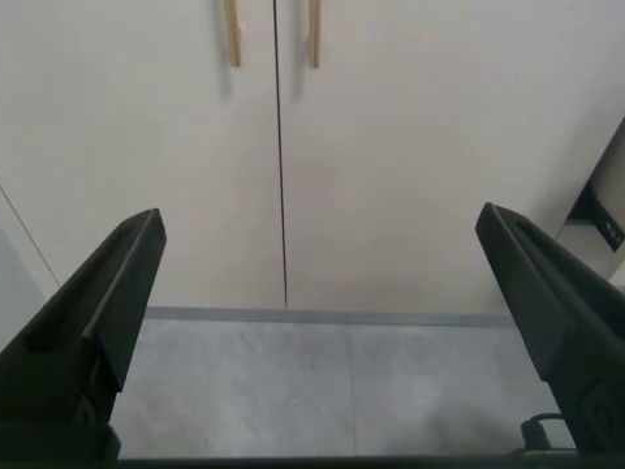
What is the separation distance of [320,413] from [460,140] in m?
0.481

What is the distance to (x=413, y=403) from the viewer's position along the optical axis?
72.3cm

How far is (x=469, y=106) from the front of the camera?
0.488 meters

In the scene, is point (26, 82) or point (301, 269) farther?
point (301, 269)

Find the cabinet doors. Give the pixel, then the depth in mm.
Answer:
(280,130), 505 mm

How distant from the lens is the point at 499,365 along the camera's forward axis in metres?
0.772

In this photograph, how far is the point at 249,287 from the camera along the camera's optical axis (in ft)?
2.315

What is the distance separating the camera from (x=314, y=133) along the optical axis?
509 mm

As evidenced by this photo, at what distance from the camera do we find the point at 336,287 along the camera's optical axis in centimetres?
71.0

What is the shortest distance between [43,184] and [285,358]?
0.480m

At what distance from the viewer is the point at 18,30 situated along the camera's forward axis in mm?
416

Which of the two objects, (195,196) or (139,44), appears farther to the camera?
(195,196)

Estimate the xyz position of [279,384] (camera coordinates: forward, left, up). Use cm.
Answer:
(73.3, 6.0, -26.2)

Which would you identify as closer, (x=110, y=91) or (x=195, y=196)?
(x=110, y=91)

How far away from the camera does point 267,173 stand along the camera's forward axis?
54.8 centimetres

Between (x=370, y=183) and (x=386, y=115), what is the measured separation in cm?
9.7

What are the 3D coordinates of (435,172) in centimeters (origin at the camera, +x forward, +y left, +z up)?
(55.2, -15.6, 7.9)

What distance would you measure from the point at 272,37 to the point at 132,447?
0.630 m
